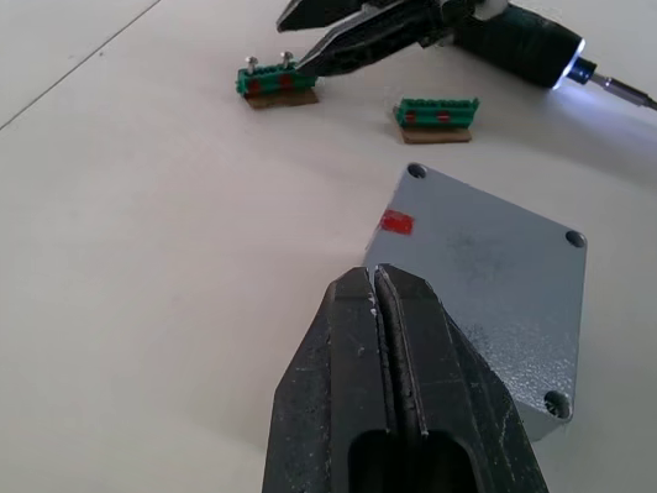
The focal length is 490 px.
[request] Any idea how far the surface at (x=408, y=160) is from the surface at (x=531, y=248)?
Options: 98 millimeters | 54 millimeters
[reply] 98 millimeters
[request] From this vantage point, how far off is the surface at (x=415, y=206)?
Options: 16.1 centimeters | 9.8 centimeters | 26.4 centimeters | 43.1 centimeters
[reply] 16.1 centimeters
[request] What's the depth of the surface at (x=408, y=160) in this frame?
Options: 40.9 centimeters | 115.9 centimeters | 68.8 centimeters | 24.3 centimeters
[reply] 24.3 centimeters
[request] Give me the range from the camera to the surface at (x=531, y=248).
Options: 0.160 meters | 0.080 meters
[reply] 0.160 meters
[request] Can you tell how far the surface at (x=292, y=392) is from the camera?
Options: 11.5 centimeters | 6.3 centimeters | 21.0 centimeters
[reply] 6.3 centimeters
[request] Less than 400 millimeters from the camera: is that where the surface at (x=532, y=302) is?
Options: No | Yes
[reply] Yes
